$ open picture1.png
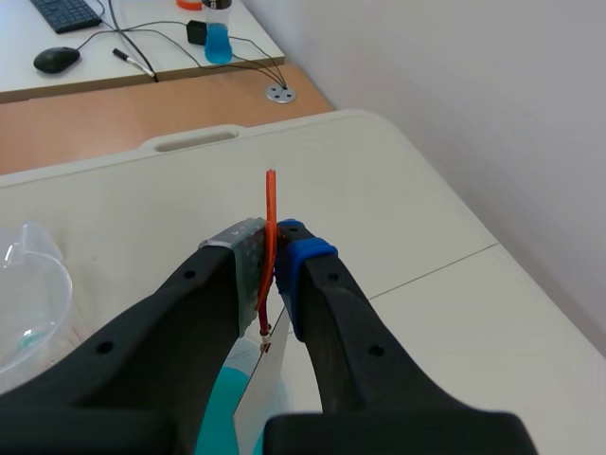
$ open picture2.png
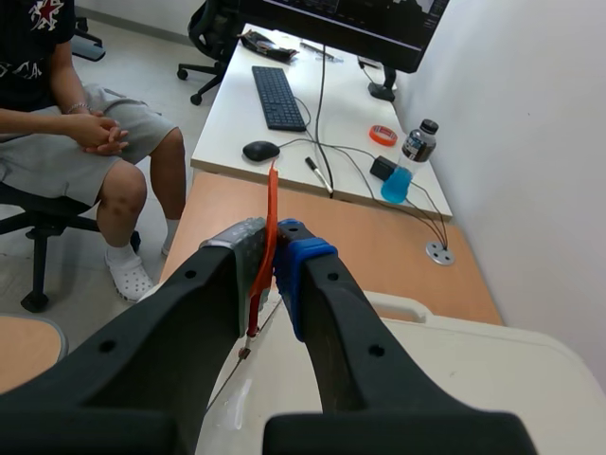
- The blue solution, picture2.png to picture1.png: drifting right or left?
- Left.
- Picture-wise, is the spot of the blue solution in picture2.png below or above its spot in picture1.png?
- Below.
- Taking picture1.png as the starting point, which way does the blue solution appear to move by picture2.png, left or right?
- Right.
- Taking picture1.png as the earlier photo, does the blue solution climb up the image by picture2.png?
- No.
